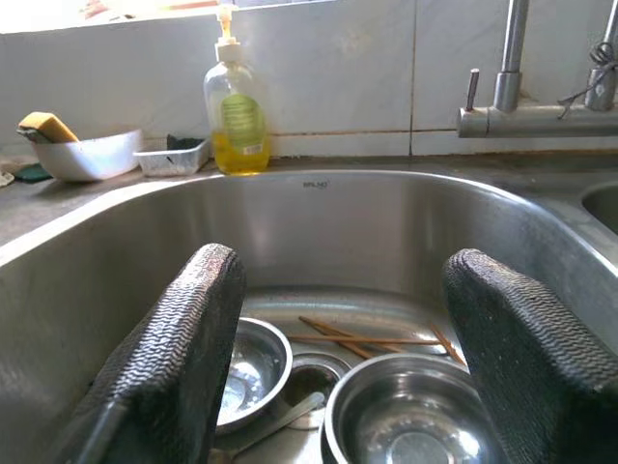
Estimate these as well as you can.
the larger bowl at (411,425) camera distance (inches) ... 14.8
estimated depth of the spot at (215,89) (inches) ... 18.5
estimated depth of the spot at (263,217) (inches) ... 20.4
the larger bowl at (411,425) ↔ the spot at (215,89) distance (inches) ... 16.8
depth at the spot at (468,233) (inches) ... 16.6
which nearer the spot at (310,197) or the spot at (487,390) ... spot at (487,390)
the spot at (552,47) depth (from camera) (inches) ... 17.3
the spot at (280,40) distance from viewpoint (inches) ... 19.3
